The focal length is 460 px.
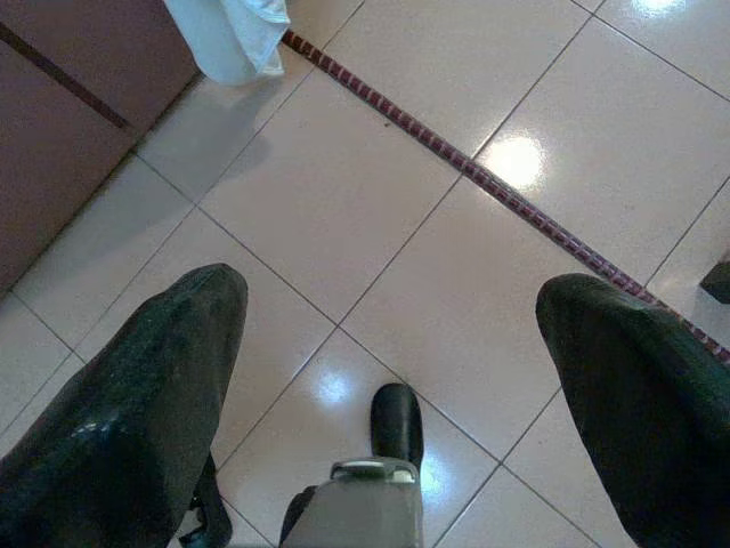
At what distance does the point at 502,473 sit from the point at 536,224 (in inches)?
13.94

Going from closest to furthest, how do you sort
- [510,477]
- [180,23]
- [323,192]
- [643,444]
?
[643,444]
[180,23]
[510,477]
[323,192]

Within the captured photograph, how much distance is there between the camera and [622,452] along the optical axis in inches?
2.87

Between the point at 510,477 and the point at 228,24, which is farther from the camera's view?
the point at 510,477

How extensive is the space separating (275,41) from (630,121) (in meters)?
0.53

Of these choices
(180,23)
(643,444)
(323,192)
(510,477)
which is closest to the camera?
(643,444)

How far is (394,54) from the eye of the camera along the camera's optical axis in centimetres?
74.8

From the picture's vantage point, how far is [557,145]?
0.68m

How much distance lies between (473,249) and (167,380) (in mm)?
640

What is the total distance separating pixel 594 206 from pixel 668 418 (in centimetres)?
67.5

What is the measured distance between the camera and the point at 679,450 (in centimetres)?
6.1

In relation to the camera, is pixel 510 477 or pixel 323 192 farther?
pixel 323 192

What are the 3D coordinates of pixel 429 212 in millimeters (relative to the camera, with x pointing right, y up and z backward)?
(103, 84, -691)

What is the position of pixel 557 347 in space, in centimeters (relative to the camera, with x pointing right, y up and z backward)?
(4.1, -1.7, -9.6)

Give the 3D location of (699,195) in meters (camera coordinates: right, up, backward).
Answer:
(0.487, 0.104, -0.645)

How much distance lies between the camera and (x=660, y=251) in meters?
0.64

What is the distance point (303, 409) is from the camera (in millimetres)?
668

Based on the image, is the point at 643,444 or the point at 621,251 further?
the point at 621,251

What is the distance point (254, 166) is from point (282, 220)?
109 mm

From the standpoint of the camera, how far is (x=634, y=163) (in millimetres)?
662

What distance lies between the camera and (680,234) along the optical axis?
25.25 inches

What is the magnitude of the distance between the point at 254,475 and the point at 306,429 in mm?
97

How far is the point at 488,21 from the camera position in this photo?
2.416 ft
